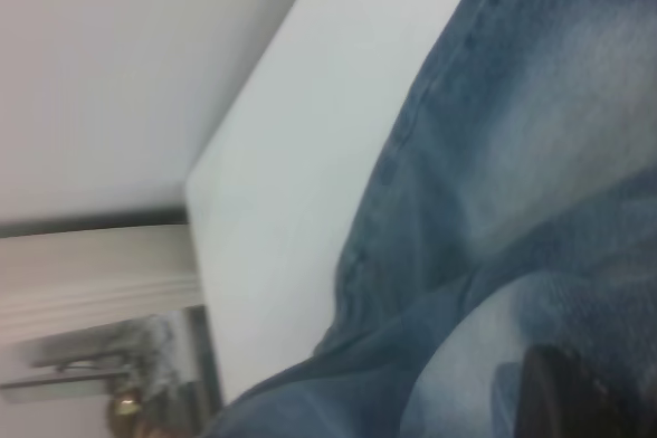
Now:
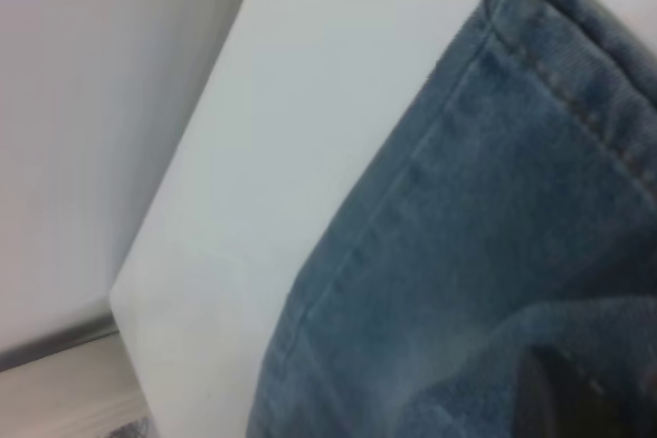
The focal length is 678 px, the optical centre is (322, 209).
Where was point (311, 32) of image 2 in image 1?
out of view
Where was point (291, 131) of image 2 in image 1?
out of view
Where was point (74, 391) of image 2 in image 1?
[138, 260]
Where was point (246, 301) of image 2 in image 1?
[340, 110]
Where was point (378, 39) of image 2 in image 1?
out of view
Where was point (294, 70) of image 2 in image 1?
out of view
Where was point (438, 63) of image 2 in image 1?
out of view
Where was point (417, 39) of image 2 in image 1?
out of view
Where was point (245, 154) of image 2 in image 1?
out of view
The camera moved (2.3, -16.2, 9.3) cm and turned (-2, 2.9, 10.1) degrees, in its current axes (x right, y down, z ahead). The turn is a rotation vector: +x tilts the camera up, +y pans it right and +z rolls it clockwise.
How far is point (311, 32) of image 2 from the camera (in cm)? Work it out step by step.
In image 1: out of view, so can't triangulate
Depth ~ 29.0 cm
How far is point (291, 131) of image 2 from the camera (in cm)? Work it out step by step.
In image 1: out of view, so can't triangulate
Depth ~ 33.1 cm
